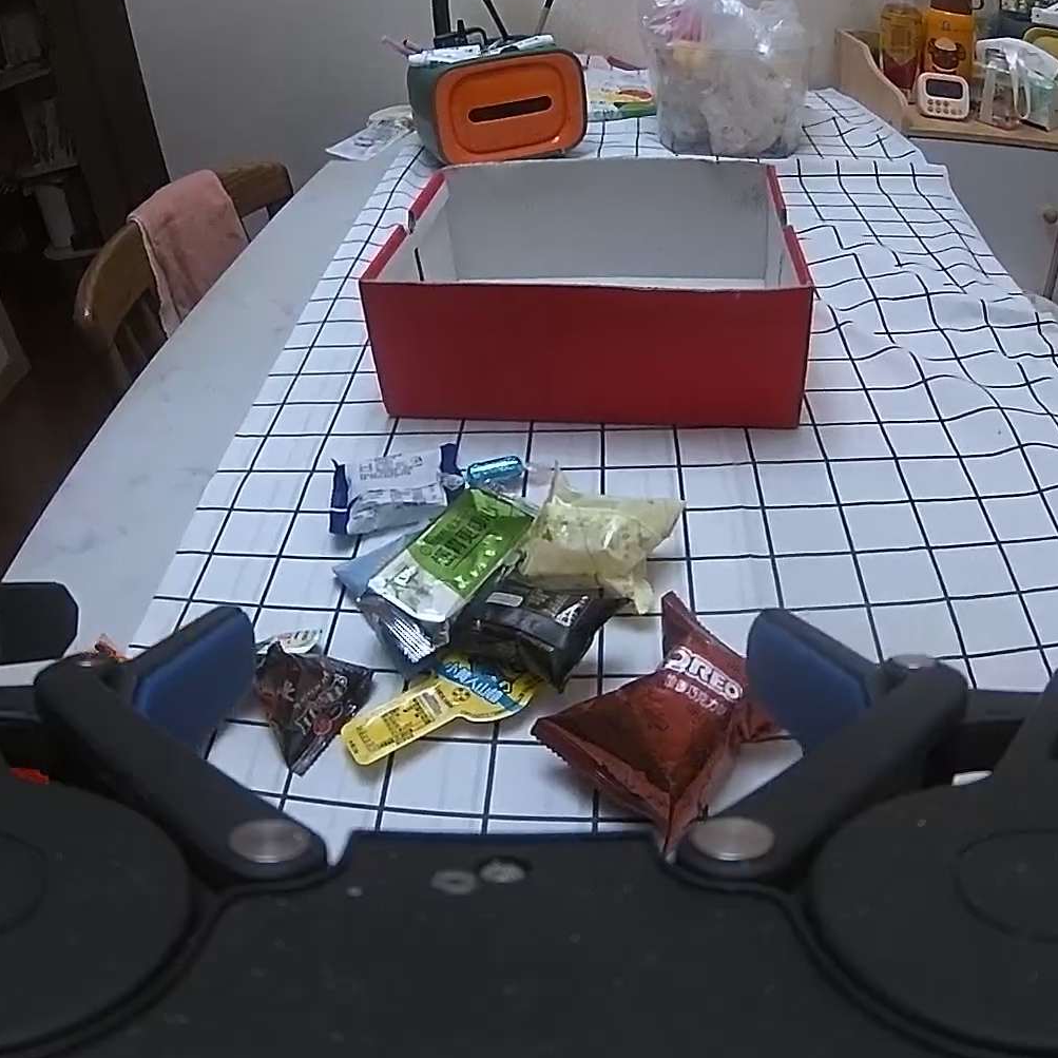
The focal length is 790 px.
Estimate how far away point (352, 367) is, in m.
0.604
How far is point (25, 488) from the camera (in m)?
1.754
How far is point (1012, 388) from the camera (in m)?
0.490
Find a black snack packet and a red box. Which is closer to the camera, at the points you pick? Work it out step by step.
Black snack packet: at (312, 691), depth ≈ 34.1 cm
Red box: at (535, 291), depth ≈ 45.3 cm
Comparison: 34.1 < 45.3
Closer: black snack packet
